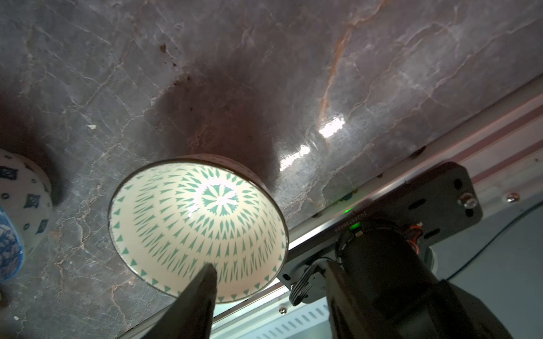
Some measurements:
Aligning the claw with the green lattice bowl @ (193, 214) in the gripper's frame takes 7 centimeters to the left and 3 centimeters down.
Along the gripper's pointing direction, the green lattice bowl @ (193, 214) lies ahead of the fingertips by 8 centimeters.
